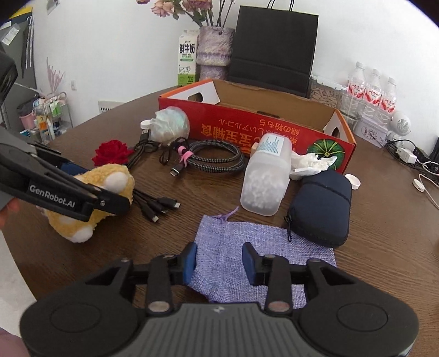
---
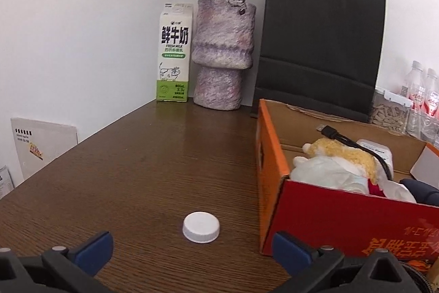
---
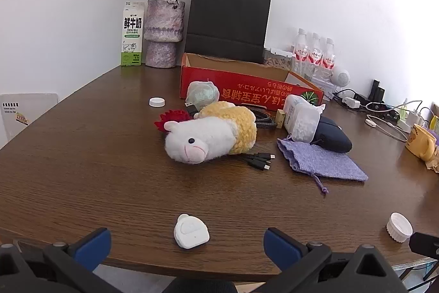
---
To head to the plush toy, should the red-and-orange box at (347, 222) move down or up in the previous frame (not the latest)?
Up.
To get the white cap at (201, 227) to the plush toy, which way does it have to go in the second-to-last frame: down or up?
Up.
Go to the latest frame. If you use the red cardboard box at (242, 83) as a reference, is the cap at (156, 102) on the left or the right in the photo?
Left.
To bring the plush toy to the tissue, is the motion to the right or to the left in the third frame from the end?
Right.
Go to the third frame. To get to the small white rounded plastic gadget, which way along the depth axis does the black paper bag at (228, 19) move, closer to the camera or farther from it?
Closer.
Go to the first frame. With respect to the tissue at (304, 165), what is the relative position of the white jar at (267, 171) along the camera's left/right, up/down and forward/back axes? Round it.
6 cm left, then 1 cm down, then 4 cm back.
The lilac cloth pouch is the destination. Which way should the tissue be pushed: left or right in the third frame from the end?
Left.
